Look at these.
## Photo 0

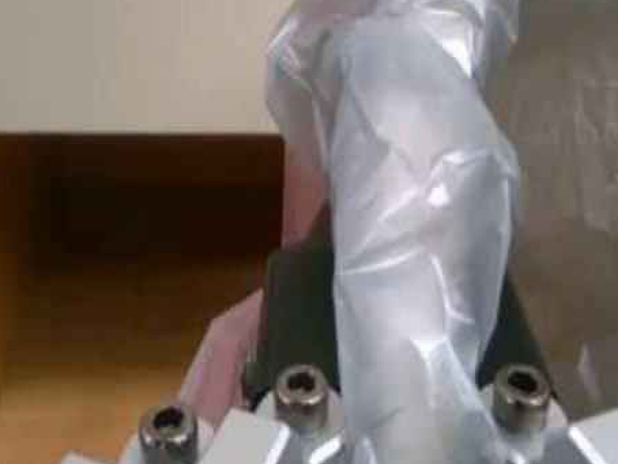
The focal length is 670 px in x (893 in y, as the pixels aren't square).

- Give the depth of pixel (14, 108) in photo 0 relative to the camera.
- 32.2 centimetres
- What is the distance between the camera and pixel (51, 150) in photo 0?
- 63.6 centimetres
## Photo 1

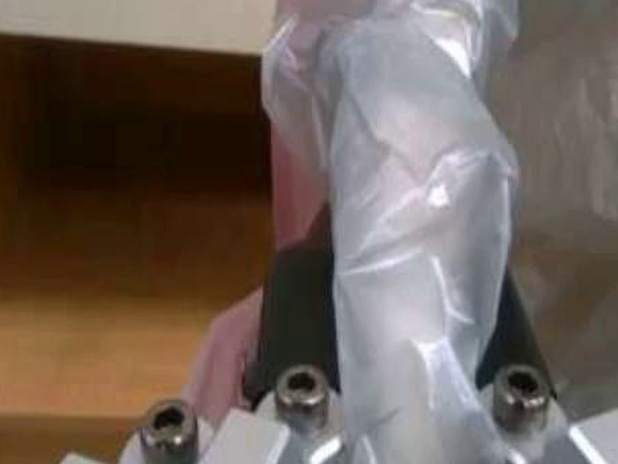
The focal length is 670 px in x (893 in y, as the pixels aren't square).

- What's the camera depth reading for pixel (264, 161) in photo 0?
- 68.8 centimetres
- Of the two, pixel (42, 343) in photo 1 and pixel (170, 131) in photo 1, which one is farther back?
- Pixel (170, 131) in photo 1
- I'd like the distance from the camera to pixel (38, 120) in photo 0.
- 32.6 centimetres
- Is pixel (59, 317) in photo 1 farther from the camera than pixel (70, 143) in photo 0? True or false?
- False
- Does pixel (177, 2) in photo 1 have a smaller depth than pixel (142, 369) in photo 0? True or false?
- True
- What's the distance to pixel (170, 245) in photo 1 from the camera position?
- 54.3 centimetres
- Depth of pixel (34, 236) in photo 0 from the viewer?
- 57.6 centimetres
